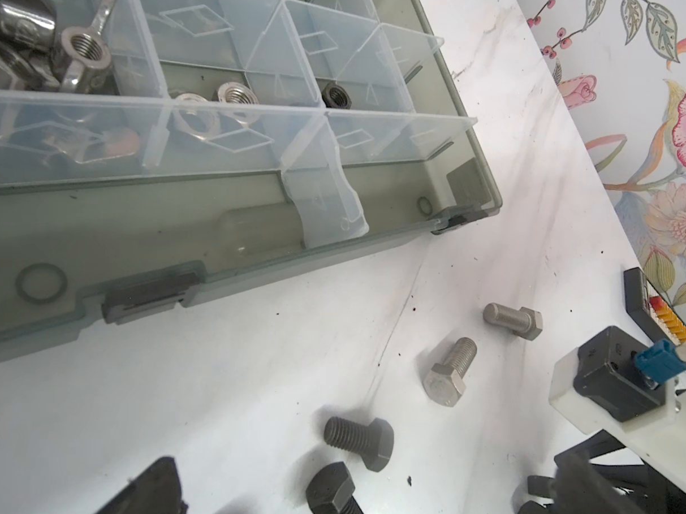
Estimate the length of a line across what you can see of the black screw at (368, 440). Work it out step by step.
Physical size ≈ 3.5 cm
Endpoints: (332, 417), (391, 454)
Apparent size = √((391 - 332)² + (454 - 417)²) = 70 px
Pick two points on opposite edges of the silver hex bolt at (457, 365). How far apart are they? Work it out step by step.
Physical size ≈ 5.0 cm
Endpoints: (434, 400), (473, 342)
Apparent size = √((473 - 434)² + (400 - 342)²) = 70 px
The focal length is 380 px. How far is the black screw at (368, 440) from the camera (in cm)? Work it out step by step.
Depth = focal length × physical size / apparent size = 380 × 3.5 / 70 = 19.0 cm
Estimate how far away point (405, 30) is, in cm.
26.2
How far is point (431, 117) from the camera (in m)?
0.248
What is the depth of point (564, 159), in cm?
52.3
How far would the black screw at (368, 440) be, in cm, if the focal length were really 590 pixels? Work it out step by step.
Depth = focal length × physical size / apparent size = 590 × 3.5 / 70 = 29.5 cm
